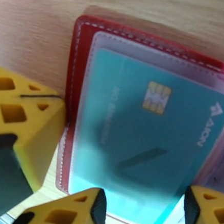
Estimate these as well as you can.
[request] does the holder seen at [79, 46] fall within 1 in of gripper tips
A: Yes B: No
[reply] B
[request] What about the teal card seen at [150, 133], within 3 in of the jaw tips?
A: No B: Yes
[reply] B
